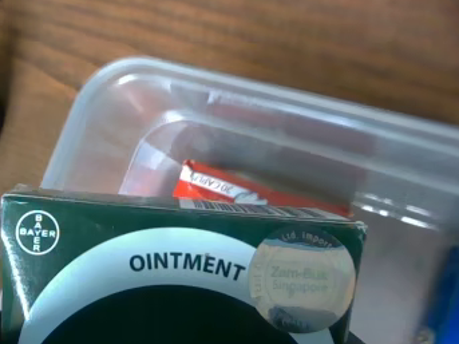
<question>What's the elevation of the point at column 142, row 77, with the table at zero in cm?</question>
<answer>It's 10.2 cm up.</answer>
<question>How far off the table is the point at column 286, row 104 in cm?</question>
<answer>It's 10.0 cm up.</answer>
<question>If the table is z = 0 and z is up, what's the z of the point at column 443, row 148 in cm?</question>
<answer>It's 9.8 cm up.</answer>
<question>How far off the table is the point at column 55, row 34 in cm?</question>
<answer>It's 0.0 cm up.</answer>
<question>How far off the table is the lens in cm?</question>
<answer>The camera is at 20.8 cm.</answer>
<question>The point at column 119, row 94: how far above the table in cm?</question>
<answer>It's 10.0 cm up.</answer>
